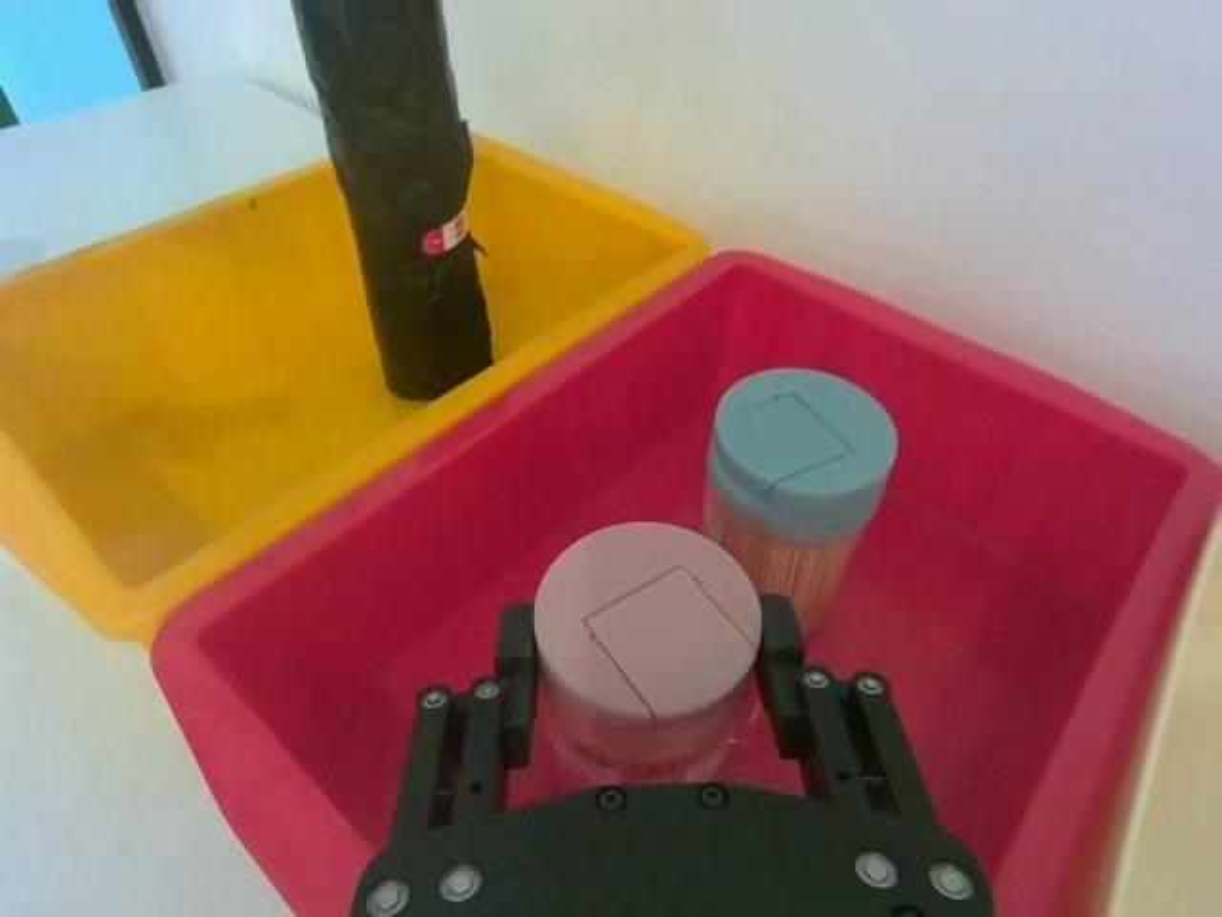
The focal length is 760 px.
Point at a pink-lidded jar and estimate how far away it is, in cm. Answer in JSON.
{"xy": [646, 621], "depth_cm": 16.0}
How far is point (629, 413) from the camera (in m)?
0.275
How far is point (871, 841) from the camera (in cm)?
10.3
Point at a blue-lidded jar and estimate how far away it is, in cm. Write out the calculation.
Location: (800, 449)
Edges: (711, 450), (863, 526)
Size in pixels = sqrt((863 - 711)^2 + (526 - 450)^2) = 170 px
True size ≈ 4.5 cm
Distance = focal length * true size / size in pixels = 760 * 4.5 / 170 = 20.1 cm
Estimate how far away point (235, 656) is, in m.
0.184
